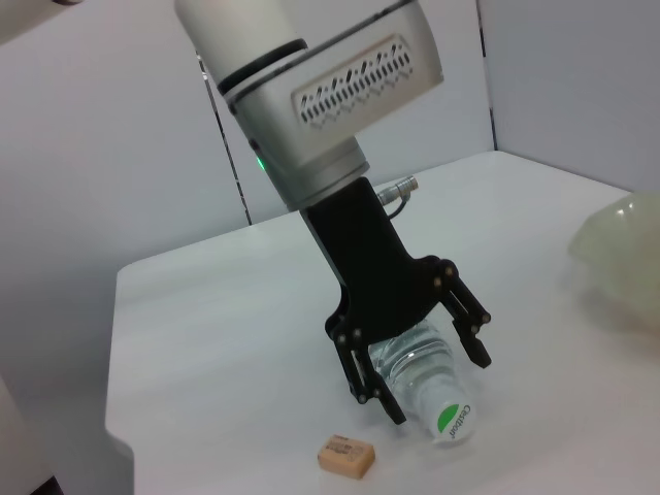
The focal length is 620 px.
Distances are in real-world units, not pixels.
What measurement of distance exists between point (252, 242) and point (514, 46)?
444 mm

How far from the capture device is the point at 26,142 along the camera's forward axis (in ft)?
2.630

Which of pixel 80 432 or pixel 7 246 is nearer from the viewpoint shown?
pixel 7 246

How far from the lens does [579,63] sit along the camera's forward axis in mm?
735

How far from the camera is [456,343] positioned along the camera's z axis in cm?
52.1

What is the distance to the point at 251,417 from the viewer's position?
19.35 inches

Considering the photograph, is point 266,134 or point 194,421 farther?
point 194,421

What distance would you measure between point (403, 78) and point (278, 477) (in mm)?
270

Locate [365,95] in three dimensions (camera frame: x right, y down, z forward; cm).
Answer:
(1.5, -8.1, 32.9)

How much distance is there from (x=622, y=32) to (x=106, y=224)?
67.6 centimetres

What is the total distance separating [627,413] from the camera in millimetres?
406

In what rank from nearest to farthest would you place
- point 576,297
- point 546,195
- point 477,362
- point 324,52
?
point 324,52
point 477,362
point 576,297
point 546,195

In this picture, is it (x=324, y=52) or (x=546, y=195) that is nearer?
(x=324, y=52)

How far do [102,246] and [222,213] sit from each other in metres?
0.170

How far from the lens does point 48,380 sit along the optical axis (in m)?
0.918

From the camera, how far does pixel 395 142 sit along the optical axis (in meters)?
0.944

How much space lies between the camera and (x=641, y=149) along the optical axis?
2.240 ft

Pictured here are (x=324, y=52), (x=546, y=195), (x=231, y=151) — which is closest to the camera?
(x=324, y=52)

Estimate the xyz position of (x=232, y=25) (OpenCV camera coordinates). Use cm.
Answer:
(-5.5, -11.8, 33.0)

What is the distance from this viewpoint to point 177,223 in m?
0.896

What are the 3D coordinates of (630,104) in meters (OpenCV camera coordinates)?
(0.315, -0.155, 0.676)

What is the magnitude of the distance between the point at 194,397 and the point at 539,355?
28.5 cm

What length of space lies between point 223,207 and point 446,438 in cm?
59.5
